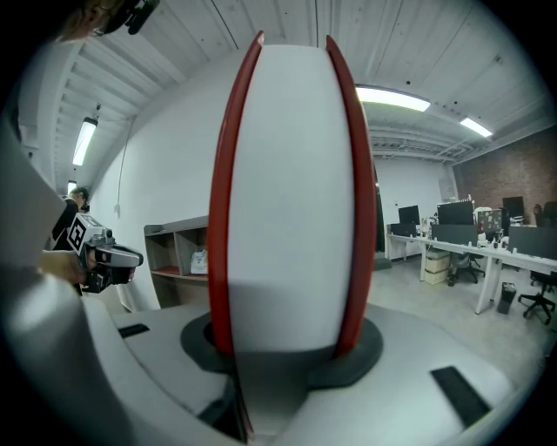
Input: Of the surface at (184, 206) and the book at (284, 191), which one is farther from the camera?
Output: The surface at (184, 206)
